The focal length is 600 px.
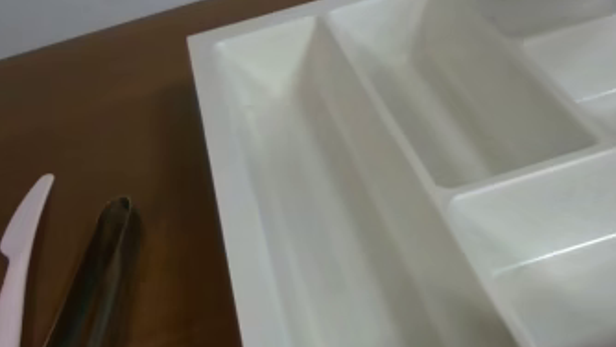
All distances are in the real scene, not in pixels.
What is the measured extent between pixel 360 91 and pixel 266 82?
0.321 ft

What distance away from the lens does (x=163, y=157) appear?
40.0 centimetres

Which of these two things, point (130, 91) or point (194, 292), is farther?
point (130, 91)

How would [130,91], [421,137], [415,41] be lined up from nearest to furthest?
[421,137]
[415,41]
[130,91]

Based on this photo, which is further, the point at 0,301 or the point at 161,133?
the point at 161,133

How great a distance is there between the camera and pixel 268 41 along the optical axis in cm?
40.1

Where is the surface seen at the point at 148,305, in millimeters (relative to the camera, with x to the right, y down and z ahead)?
(-81, 67, 302)

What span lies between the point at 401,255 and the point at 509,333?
0.098m

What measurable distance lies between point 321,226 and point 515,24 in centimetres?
23.2

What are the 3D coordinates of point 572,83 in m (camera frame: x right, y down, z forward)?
(0.157, -0.053, 0.358)

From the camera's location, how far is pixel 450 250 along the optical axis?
0.771ft

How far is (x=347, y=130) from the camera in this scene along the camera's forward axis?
363mm

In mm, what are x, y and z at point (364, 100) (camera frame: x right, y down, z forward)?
(31, -39, 329)

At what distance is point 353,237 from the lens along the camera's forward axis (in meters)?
0.310

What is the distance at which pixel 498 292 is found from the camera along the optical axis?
208mm

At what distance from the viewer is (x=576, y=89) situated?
0.359 m

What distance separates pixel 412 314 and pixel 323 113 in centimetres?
17.0

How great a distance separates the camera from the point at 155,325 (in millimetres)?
291

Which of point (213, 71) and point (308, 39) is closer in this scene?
point (213, 71)

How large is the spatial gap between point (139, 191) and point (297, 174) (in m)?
0.102

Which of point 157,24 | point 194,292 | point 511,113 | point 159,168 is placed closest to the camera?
point 194,292

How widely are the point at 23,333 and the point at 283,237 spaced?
0.143 meters

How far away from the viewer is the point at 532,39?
0.339 metres
